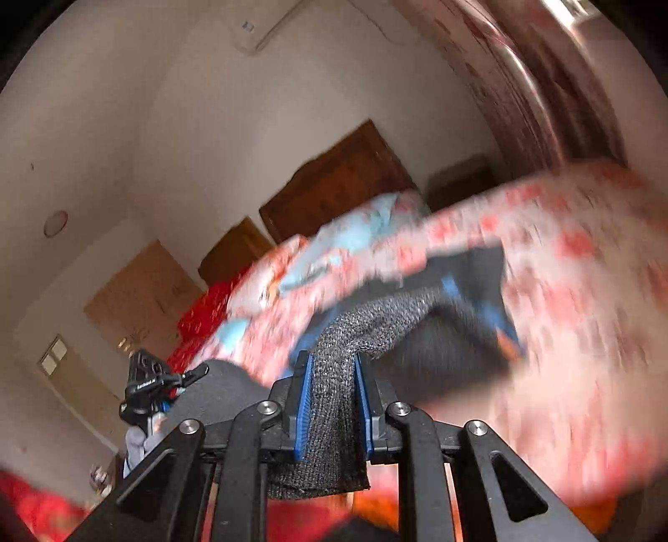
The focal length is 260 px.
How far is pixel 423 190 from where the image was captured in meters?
1.61

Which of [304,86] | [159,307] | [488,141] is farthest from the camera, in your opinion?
[159,307]

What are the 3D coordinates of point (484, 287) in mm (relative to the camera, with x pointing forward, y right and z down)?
(319, 216, -6)

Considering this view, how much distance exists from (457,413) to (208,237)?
347.3cm

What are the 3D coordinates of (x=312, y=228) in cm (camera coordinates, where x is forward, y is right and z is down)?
(231.5, -18.0, -57.1)

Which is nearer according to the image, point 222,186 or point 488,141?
point 488,141

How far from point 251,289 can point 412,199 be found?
124.7 centimetres

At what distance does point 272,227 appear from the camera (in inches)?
99.68

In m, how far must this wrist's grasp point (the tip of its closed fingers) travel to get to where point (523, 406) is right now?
0.20

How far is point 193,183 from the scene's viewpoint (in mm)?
2615

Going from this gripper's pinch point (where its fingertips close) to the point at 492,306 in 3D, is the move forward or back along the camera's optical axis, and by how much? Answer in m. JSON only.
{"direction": "forward", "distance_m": 0.158}

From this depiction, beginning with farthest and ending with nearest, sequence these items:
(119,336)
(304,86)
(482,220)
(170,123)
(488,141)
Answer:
(119,336) → (170,123) → (304,86) → (488,141) → (482,220)

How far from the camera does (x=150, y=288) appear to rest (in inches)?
125.37

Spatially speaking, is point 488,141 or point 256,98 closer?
point 488,141

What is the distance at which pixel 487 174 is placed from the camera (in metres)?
1.23

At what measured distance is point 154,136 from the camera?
7.383 feet

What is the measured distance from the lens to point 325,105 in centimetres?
163.2

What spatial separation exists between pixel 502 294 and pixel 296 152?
7.023ft

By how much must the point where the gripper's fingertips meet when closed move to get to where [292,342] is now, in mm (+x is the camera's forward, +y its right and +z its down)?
(472, -95, 86)

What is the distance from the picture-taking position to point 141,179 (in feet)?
9.34

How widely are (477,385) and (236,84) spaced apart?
8.721 feet

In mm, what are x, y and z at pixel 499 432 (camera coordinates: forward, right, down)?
(172, 155, 131)

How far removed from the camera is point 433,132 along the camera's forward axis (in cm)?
147.3

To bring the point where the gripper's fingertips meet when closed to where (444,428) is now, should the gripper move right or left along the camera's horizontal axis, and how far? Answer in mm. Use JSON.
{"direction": "right", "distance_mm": 36}

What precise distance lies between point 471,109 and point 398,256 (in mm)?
1523

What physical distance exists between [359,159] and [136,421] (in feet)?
6.49
